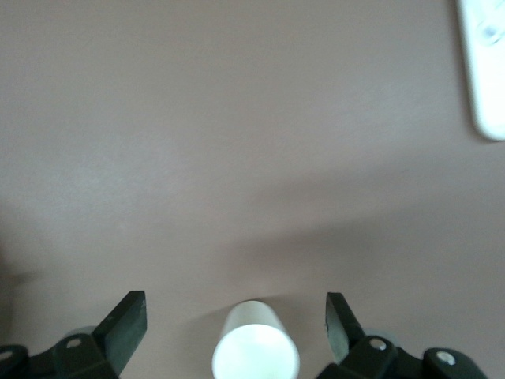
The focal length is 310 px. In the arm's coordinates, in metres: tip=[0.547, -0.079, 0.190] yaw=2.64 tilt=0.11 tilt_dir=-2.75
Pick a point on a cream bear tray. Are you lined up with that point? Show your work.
Cream bear tray: pixel (485, 71)
Where the gripper would land: (235, 245)
Gap right in the picture ≈ 0.306 m
Gap up in the picture ≈ 0.205 m
Picture right, in the arm's axes = (cos(yaw), sin(yaw)) = (cos(2.64), sin(2.64)) = (-0.877, 0.481)
Picture up, in the arm's axes = (-sin(yaw), cos(yaw)) = (-0.481, -0.877)
Move = gap right × picture right + gap up × picture up = 0.306 × (-0.877, 0.481) + 0.205 × (-0.481, -0.877) = (-0.367, -0.033) m
Target = tip + move = (0.547, -0.079) + (-0.367, -0.033) = (0.180, -0.112) m
Length of the move = √((-0.367)² + (-0.033)²) = 0.368 m
Lined up (within 0.02 m)? 0.368 ≥ 0.02, so no
